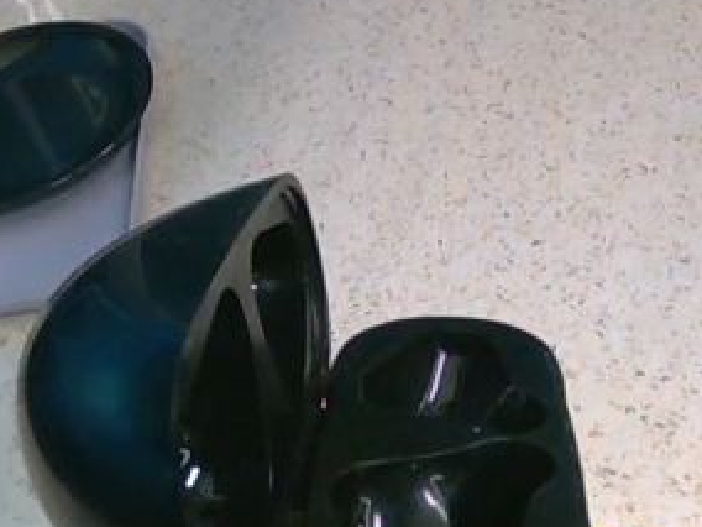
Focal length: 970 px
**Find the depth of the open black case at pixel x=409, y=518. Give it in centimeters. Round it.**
approx. 7 centimeters

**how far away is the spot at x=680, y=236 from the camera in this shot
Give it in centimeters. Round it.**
approx. 42 centimeters

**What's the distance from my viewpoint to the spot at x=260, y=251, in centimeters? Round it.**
approx. 8 centimeters

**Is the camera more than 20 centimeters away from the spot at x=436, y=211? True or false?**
true

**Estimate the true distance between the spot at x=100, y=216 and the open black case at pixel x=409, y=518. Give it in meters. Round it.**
approx. 0.43 meters

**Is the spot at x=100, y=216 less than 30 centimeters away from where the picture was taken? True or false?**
false

